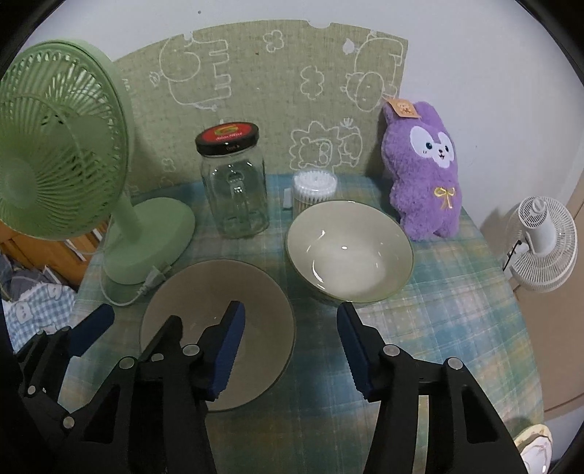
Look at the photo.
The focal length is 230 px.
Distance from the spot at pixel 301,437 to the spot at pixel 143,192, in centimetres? 47.5 cm.
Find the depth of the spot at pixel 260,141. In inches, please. 13.1 in.
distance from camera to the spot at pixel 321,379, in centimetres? 18.8 cm.
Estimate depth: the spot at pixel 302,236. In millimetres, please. 226 mm.
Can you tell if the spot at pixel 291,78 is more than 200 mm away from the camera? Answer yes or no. Yes.
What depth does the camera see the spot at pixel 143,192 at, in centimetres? 37.4 cm.
